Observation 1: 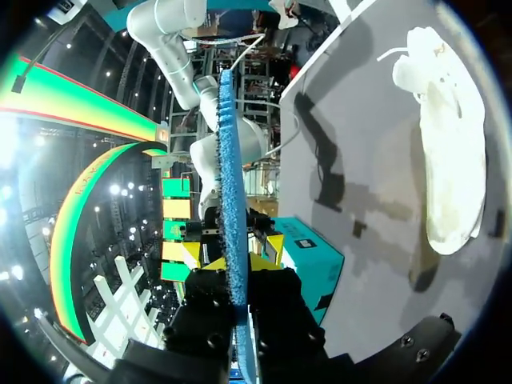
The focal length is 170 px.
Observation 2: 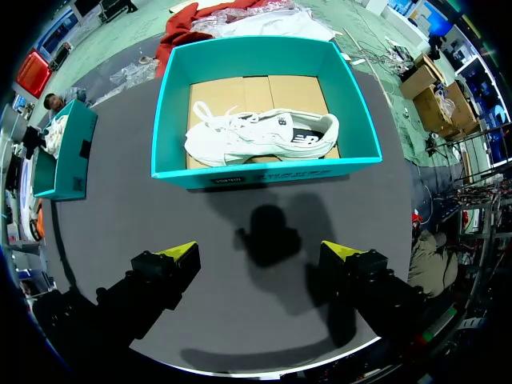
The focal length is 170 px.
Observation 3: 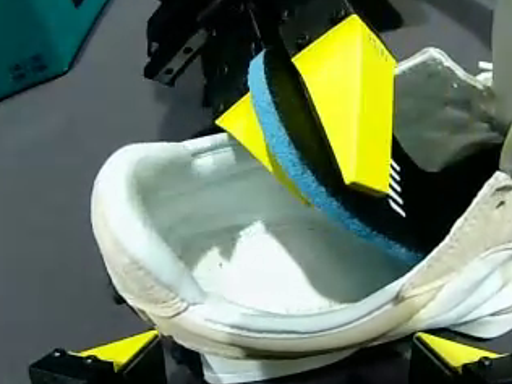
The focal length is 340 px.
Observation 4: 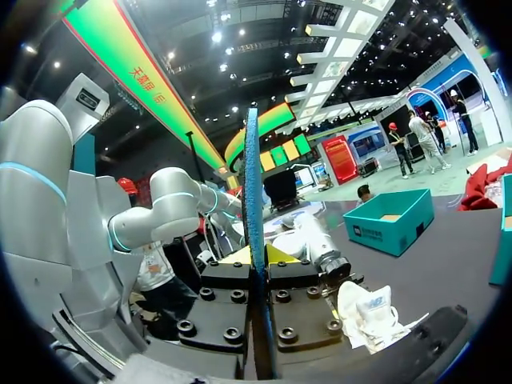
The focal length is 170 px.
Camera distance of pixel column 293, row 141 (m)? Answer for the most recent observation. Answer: 8.17
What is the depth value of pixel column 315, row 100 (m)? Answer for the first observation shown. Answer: 0.49
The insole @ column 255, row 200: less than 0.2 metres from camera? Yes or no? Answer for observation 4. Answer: yes
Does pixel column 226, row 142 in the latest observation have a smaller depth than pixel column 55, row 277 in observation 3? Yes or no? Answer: no
